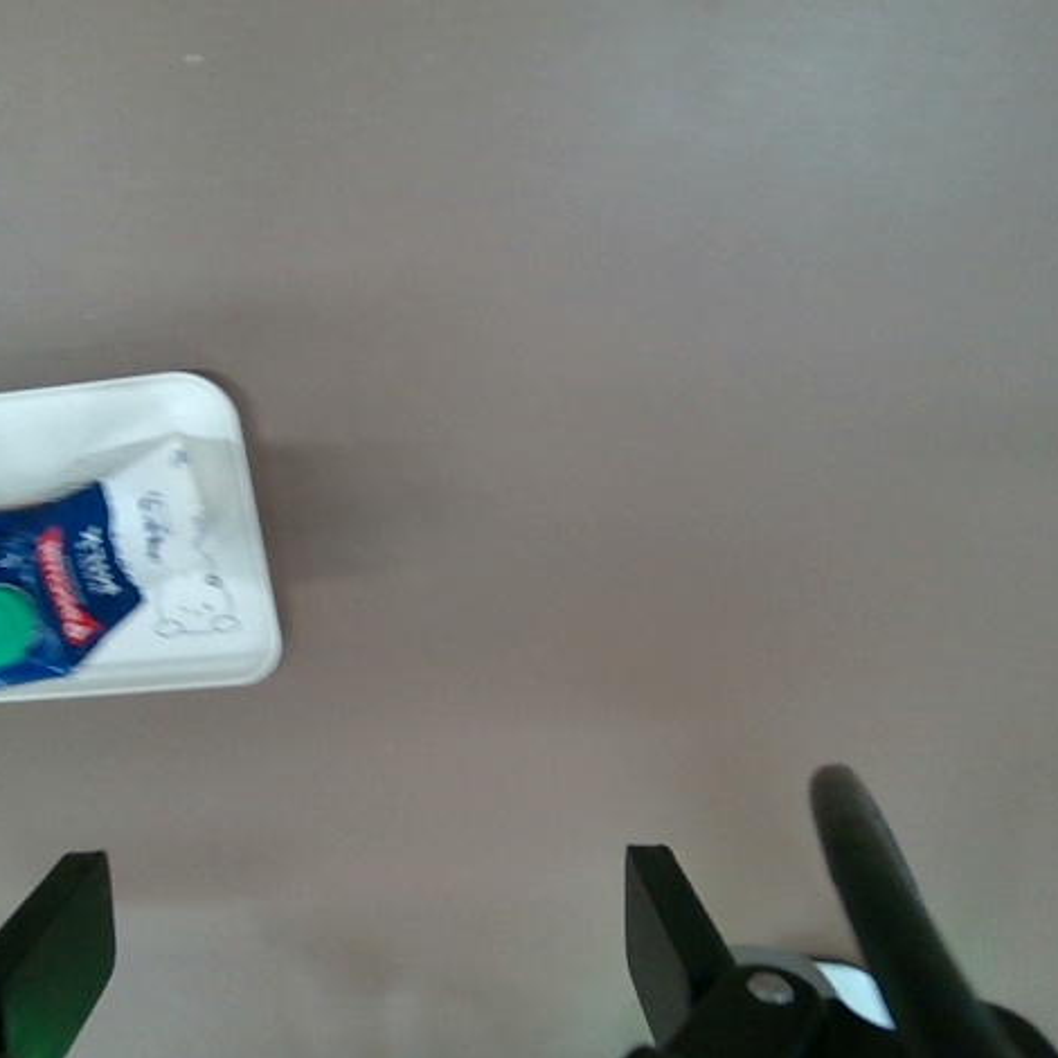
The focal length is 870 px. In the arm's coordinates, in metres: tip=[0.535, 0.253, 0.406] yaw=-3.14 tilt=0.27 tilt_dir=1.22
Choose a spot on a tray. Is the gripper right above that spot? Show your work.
Tray: pixel (210, 541)
Spot straight below the gripper: (462, 404)
Error right in the image ≈ -0.167 m
Error up in the image ≈ -0.093 m
Image right, in the arm's axes = (cos(yaw), sin(yaw)) = (cos(-3.14), sin(-3.14)) = (-1.000, -0.002)
Image up, in the arm's axes = (-sin(yaw), cos(yaw)) = (0.002, -1.000)
Move = error right × image right + error up × image up = -0.167 × (-1.000, -0.002) + (-0.093) × (0.002, -1.000) = (0.167, 0.093) m
Target = tip + move = (0.535, 0.253) + (0.167, 0.093) = (0.702, 0.346) m
Length of the move = √(0.167² + 0.093²) = 0.191 m
Lined up (within 0.02 m)? 0.191 ≥ 0.02, so no
